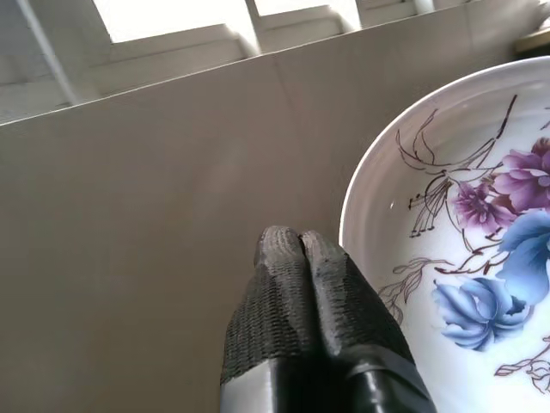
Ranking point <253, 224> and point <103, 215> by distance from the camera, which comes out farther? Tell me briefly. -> Point <253, 224>, by depth.
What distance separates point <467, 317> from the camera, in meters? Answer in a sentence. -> Its depth is about 0.16 meters.
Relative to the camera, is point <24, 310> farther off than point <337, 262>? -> Yes.
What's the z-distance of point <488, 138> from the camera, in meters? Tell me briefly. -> About 0.17 meters.
